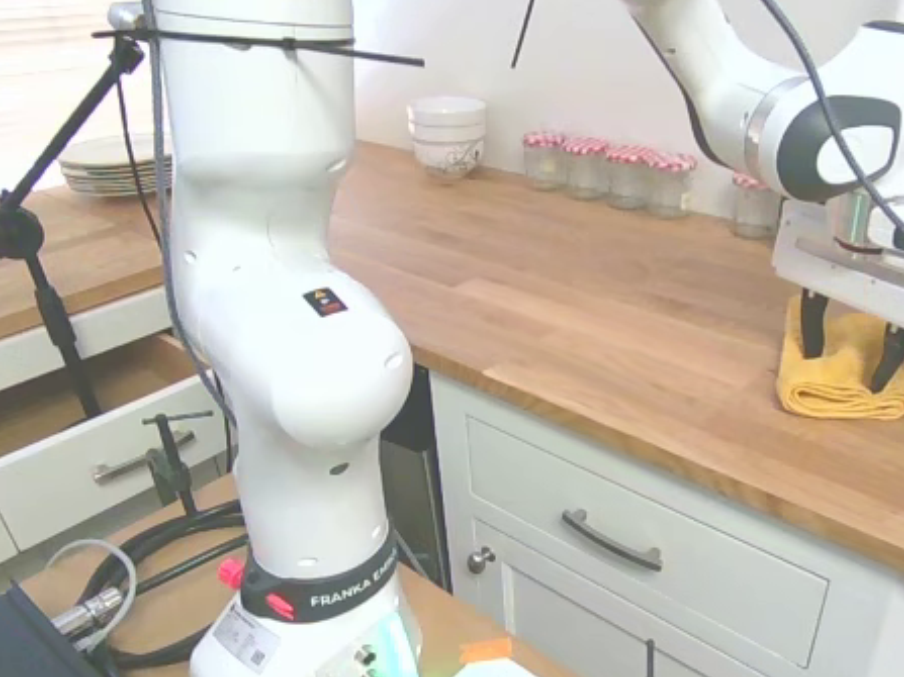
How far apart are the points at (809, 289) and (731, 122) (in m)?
0.218
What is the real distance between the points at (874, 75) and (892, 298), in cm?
20.4
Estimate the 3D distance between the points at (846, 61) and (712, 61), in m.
0.110
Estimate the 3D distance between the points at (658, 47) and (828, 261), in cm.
26.8
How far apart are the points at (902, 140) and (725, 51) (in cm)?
16.7
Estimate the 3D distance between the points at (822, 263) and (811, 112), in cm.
20.5
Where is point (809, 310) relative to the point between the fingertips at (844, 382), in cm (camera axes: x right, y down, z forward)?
-4.1, -7.6, -1.3
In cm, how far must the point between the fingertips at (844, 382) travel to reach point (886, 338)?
8.8
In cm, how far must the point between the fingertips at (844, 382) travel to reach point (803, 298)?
10.1
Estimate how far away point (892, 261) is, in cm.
70.6
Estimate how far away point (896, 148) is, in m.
0.639
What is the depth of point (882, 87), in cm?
62.5
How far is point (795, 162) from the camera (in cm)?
62.5
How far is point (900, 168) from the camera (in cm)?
66.9
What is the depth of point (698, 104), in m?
0.707
